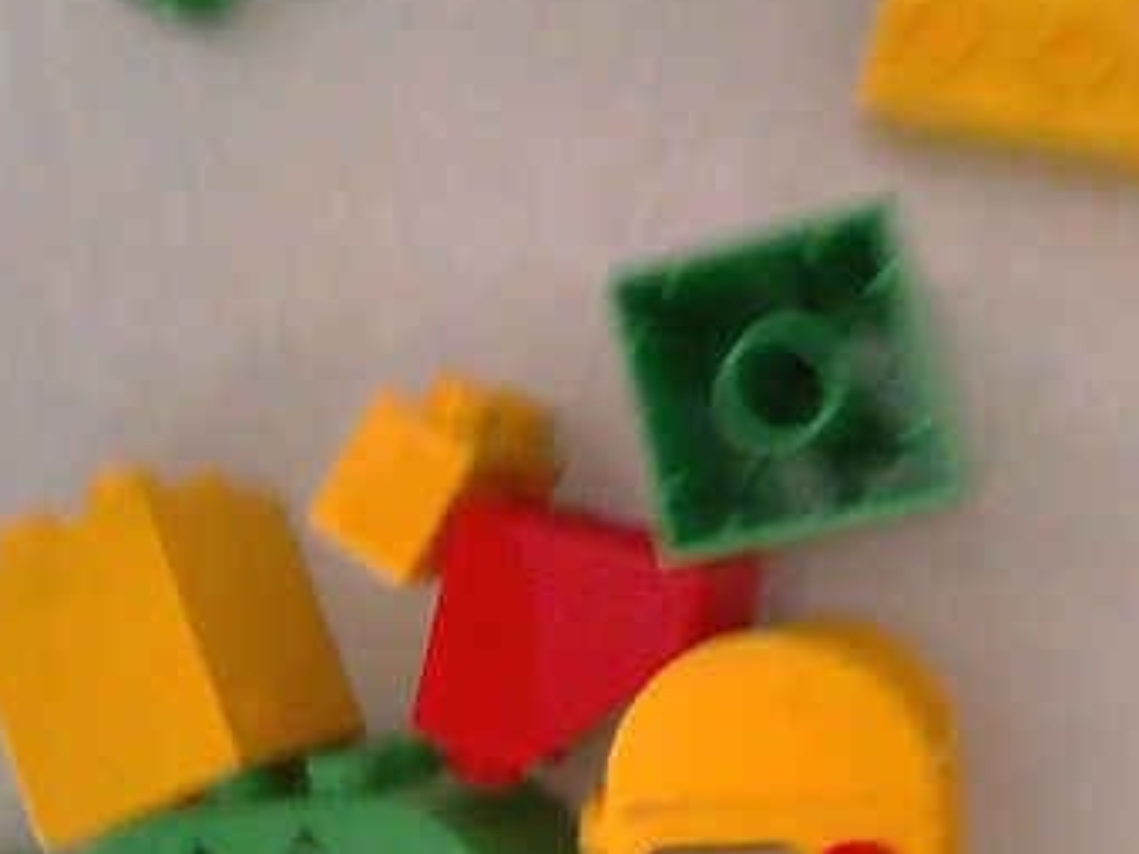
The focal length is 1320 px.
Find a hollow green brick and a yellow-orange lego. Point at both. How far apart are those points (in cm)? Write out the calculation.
Hollow green brick: at (781, 354), depth ≈ 14.2 cm
Yellow-orange lego: at (1073, 8), depth ≈ 15.3 cm
Gap across the image ≈ 5.4 cm
Depth gap = 15.3 - 14.2 = 1.1 cm
Total distance = √(gap across the image² + depth gap²) = √(5.4² + 1.1²) = 5.5 cm
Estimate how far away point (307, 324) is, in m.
0.20
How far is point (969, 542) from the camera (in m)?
0.17
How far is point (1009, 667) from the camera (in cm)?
17.3
